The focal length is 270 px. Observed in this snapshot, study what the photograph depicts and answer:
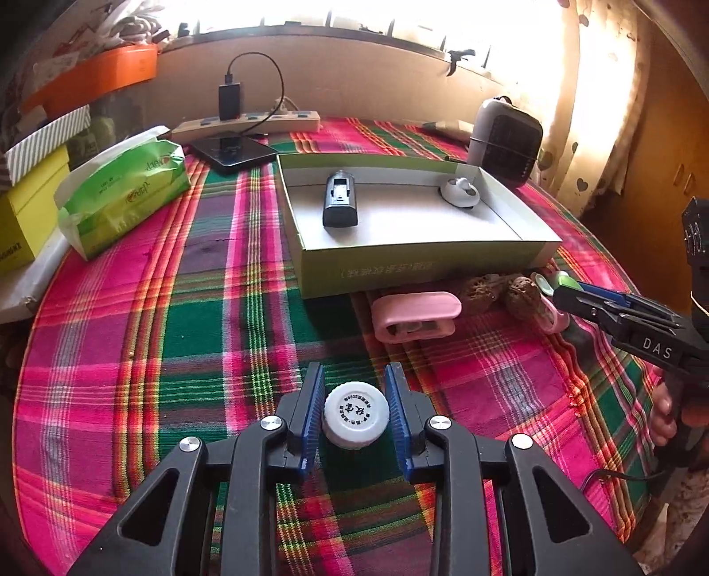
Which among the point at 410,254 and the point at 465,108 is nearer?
the point at 410,254

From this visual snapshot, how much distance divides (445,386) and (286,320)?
0.306 feet

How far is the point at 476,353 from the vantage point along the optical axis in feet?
0.492

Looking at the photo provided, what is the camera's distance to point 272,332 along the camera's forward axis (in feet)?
0.464

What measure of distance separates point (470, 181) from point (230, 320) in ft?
1.025

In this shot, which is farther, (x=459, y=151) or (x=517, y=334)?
(x=459, y=151)

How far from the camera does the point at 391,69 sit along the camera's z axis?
1.463 ft

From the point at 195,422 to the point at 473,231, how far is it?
0.863ft

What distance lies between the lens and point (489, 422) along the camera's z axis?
12.2 cm

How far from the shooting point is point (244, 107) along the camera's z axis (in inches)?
17.25

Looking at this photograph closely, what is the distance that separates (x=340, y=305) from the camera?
6.29 inches

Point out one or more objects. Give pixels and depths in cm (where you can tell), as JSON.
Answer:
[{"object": "white bottle cap", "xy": [356, 414], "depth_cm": 10.1}, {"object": "green tissue pack", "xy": [122, 195]}]

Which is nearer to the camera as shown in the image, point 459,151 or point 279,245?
point 279,245

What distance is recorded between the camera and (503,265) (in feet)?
0.633

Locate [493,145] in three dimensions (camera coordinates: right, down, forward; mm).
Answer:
(201, -224, 308)

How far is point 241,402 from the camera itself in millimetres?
114

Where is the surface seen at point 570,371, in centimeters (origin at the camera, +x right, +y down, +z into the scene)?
(15.8, 5.1, 14.9)

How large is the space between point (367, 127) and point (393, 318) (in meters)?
0.483
